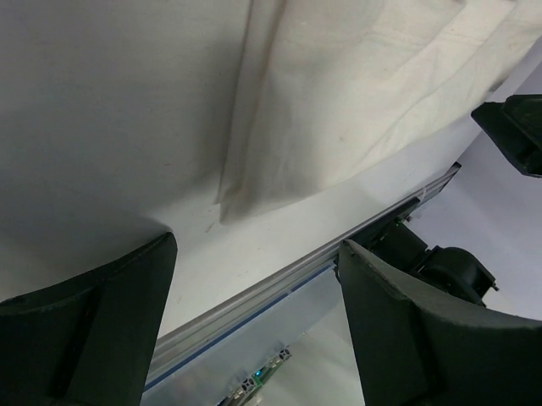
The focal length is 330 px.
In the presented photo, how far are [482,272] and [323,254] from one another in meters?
0.224

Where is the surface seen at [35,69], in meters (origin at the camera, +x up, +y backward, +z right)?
(0.029, -0.071, -0.051)

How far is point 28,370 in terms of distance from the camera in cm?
6.2

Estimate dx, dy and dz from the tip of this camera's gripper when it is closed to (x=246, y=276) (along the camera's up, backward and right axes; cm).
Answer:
(-3.7, -10.8, -1.2)

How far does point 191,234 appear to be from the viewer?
0.530 feet

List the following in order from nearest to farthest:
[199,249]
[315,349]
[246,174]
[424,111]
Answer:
[246,174]
[199,249]
[424,111]
[315,349]

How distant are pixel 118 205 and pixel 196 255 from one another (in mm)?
72

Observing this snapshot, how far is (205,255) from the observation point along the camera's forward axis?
18.7 cm

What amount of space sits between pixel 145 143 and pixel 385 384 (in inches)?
3.91

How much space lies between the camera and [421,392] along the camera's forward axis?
7.1 cm

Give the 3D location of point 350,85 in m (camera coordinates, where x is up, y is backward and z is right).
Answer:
(0.050, -0.137, 0.033)

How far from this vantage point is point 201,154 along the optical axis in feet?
0.413

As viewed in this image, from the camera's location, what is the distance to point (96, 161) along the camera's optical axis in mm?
97

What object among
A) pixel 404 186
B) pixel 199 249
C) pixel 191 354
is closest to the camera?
pixel 199 249

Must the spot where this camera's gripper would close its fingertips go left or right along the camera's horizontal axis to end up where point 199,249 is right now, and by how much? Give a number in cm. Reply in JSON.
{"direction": "left", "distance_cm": 3.2}

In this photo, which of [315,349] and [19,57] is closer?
[19,57]

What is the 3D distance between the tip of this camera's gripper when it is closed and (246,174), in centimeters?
3.2

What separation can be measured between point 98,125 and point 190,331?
207 millimetres

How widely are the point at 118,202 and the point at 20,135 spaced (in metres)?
0.040

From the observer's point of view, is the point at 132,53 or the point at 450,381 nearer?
the point at 450,381

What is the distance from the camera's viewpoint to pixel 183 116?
10.7 cm

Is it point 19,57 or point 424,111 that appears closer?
point 19,57

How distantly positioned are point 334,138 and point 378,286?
8.4cm

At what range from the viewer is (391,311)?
8.5 cm

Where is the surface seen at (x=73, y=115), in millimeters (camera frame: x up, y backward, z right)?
(23, -83, -50)

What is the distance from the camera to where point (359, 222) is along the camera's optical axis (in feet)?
1.302

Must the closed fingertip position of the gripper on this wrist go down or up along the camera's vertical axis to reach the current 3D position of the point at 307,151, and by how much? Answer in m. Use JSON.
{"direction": "up", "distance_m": 0.042}
